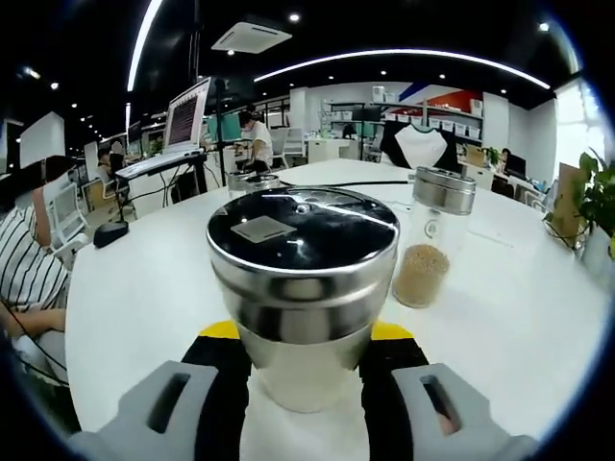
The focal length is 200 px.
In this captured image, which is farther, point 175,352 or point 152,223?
point 152,223

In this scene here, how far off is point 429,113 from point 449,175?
5.094 metres

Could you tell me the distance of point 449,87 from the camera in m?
2.961

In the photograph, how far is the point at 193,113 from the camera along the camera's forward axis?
49.7cm

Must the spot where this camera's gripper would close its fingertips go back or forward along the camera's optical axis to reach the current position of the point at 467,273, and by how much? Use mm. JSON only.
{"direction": "forward", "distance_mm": 66}

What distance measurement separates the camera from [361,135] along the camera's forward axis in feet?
10.835

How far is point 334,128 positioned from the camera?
211.38 inches

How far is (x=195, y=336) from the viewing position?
136mm

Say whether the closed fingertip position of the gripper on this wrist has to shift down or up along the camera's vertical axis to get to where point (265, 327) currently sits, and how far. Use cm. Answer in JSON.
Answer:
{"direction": "up", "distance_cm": 2.9}

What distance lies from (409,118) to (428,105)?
2.054 ft

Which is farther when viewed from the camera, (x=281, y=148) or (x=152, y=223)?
(x=281, y=148)

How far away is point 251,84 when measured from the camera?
1.613 metres

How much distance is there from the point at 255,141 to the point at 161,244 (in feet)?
6.457

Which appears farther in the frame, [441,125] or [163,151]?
[441,125]

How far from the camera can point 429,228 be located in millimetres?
135

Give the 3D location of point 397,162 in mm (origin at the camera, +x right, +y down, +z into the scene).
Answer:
(505, -372, 998)

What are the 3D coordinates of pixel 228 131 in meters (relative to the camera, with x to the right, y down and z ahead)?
(-0.691, -0.879, 1.551)

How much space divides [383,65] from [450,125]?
6.825 feet

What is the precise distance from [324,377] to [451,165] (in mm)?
1200

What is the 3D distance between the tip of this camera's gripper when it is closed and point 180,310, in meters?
0.140

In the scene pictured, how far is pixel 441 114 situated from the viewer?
329.4cm

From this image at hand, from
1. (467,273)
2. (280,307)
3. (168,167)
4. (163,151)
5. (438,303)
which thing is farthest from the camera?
(163,151)

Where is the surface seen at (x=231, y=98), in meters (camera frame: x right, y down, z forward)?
(-0.702, -1.235, 1.513)

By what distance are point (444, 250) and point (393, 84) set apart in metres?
5.741

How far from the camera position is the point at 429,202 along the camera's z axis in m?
0.129

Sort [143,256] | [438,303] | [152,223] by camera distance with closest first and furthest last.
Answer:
1. [438,303]
2. [143,256]
3. [152,223]

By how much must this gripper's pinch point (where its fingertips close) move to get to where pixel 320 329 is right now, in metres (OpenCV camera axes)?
(-0.008, -0.030, -0.081)
